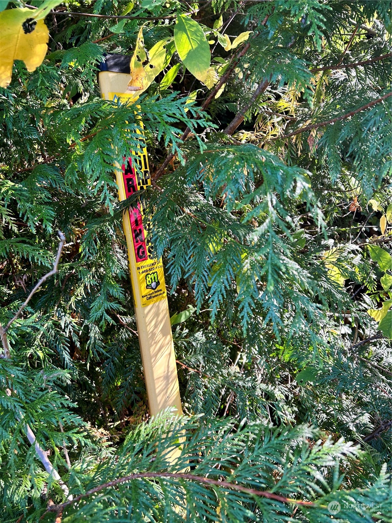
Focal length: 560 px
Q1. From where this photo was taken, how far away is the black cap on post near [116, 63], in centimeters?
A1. approx. 164.6 centimeters

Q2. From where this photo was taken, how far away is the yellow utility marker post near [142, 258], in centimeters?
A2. approx. 167.3 centimeters

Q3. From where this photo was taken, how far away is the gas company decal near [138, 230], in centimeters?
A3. approx. 166.8 centimeters

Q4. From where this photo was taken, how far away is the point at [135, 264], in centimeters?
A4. approx. 166.2 centimeters

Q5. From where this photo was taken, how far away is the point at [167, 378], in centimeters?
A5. approx. 169.1 centimeters

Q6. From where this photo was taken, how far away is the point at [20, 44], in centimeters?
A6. approx. 120.0 centimeters

